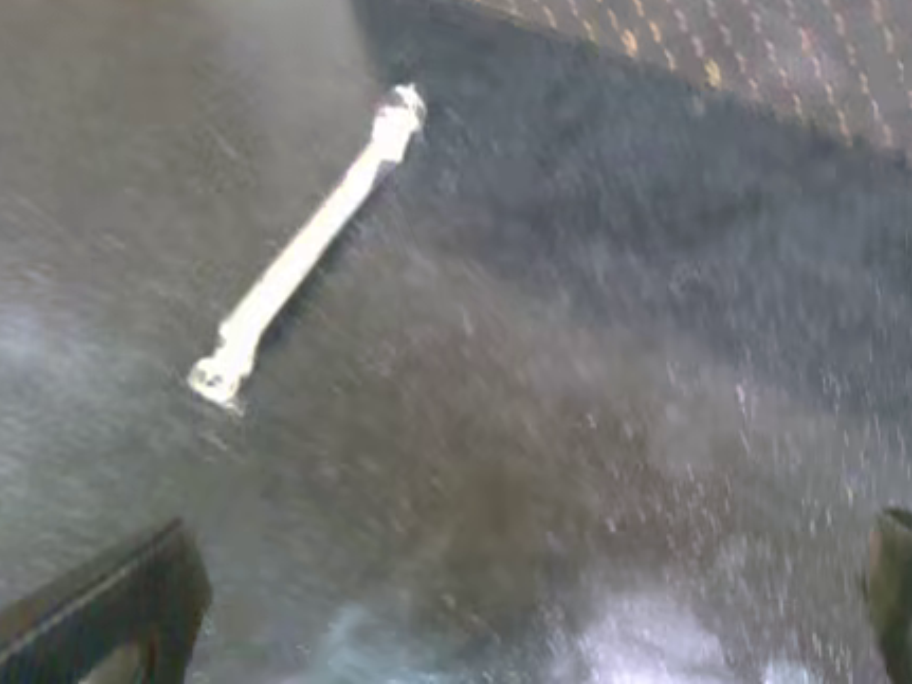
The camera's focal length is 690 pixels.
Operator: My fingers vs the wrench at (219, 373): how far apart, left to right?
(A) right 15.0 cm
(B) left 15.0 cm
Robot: B
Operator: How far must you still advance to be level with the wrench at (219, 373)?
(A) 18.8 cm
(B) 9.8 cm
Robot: A
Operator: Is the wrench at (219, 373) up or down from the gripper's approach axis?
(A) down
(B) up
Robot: A
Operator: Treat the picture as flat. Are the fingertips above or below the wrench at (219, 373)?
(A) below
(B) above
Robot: A
